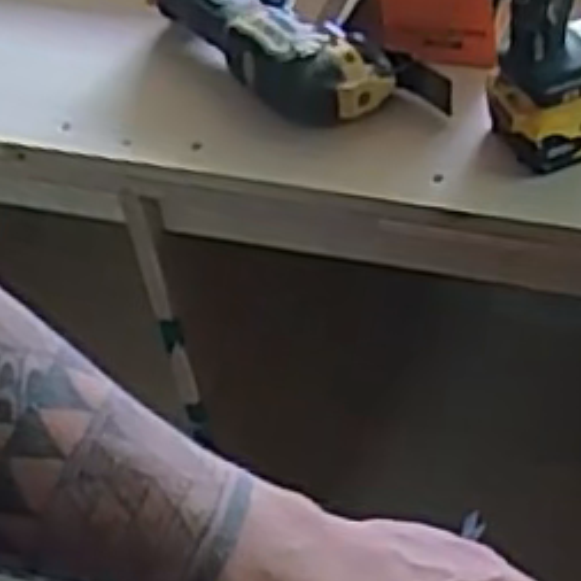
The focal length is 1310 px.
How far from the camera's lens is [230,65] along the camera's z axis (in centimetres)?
104.1

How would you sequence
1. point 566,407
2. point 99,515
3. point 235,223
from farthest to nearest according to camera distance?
point 566,407, point 235,223, point 99,515

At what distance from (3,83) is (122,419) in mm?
716

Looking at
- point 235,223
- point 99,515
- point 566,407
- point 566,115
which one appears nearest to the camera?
point 99,515

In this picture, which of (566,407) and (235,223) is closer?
(235,223)

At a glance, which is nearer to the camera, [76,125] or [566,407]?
[76,125]

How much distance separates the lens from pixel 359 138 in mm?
986

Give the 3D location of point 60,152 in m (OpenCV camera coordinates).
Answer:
(-0.174, -0.105, 1.024)

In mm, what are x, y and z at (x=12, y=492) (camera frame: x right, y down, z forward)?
(-84, 61, 409)

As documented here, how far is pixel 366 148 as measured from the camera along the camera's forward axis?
0.977m

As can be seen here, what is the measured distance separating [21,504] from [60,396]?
0.115ft

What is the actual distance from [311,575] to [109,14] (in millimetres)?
839

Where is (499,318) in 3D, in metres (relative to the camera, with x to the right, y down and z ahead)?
(0.261, 0.034, 1.625)

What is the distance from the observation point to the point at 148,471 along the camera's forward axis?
41.6 centimetres

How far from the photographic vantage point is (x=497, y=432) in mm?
1612

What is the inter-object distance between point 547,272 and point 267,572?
558 millimetres

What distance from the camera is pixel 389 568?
0.439 meters

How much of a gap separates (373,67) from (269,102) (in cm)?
8.9

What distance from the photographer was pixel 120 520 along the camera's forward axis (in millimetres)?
409

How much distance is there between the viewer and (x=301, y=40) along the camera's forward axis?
0.983m

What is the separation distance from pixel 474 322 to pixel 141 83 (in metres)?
0.694

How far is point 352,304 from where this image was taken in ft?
5.500
